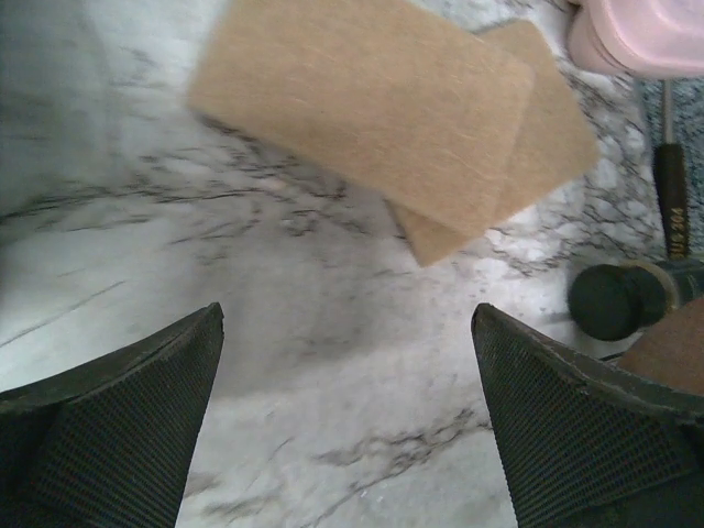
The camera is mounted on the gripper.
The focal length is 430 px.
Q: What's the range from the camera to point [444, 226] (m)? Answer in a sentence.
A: Seen from the camera, point [444, 226] lies at a depth of 0.21 m.
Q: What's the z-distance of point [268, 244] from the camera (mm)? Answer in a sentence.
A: Along the camera's viewing axis, point [268, 244] is 192 mm out.
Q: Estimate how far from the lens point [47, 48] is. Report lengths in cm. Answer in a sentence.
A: Point [47, 48] lies at roughly 17 cm from the camera.
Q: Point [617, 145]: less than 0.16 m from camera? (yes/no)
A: No.
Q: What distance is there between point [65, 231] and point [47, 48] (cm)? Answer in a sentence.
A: The straight-line distance between point [65, 231] and point [47, 48] is 7 cm.
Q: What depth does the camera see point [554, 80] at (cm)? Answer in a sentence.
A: Point [554, 80] has a depth from the camera of 26 cm.
